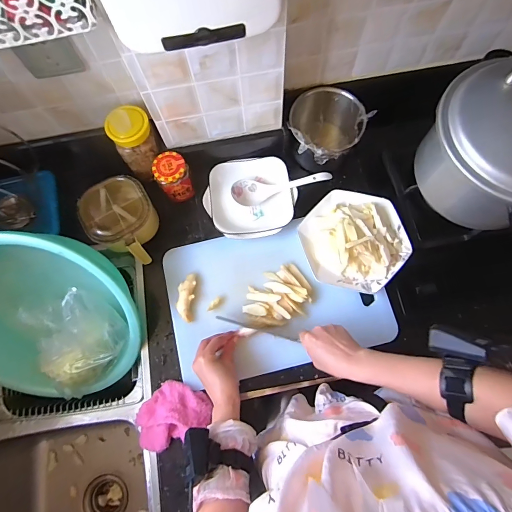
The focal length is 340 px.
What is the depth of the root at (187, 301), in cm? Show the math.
Edges: (192, 273), (187, 322)
Actual span parallel to the image plane ≈ 10.1 cm
Span in pixels = √((192 - 187)² + (322 - 273)²) = 49 px
Distance from the camera = focal length · actual span / span in pixels = 340 · 10.1 / 49 = 70.1 cm
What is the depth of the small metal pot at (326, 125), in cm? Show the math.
Edges: (339, 88), (299, 153)
Actual span parallel to the image plane ≈ 17.0 cm
Span in pixels = √((339 - 299)² + (153 - 88)²) = 76 px
Distance from the camera = focal length · actual span / span in pixels = 340 · 17.0 / 76 = 76.1 cm
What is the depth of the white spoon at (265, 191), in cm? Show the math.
Edges: (231, 187), (332, 177)
Actual span parallel to the image plane ≈ 22.1 cm
Span in pixels = √((332 - 231)² + (187 - 177)²) = 101 px
Distance from the camera = focal length · actual span / span in pixels = 340 · 22.1 / 101 = 74.4 cm
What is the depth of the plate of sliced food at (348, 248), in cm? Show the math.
Edges: (300, 241), (410, 242)
Actual span parallel to the image plane ≈ 22.5 cm
Span in pixels = √((410 - 300)² + (242 - 241)²) = 110 px
Distance from the camera = focal length · actual span / span in pixels = 340 · 22.5 / 110 = 69.5 cm
